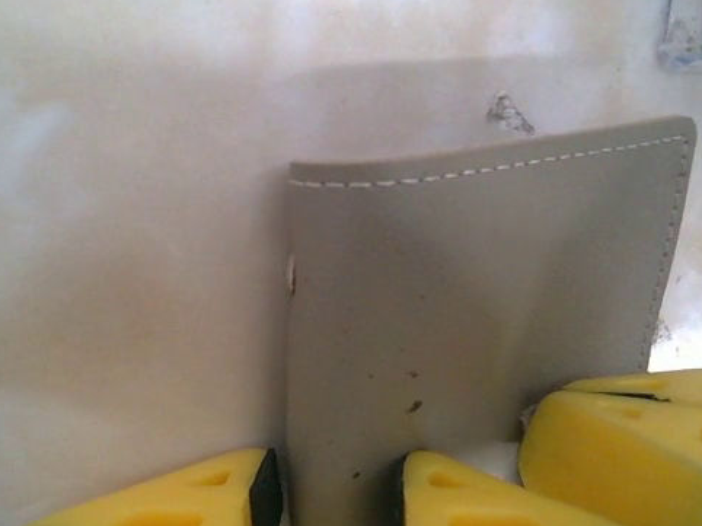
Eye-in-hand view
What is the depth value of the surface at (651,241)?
10.5 centimeters
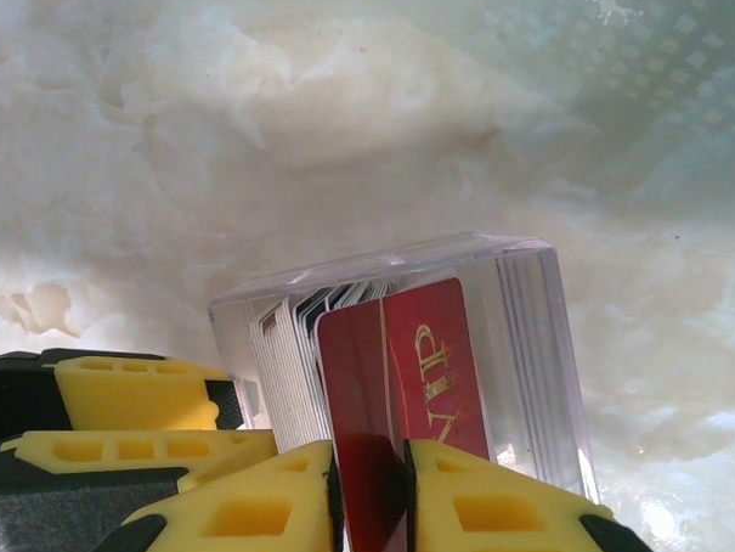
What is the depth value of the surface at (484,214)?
15.9 centimeters
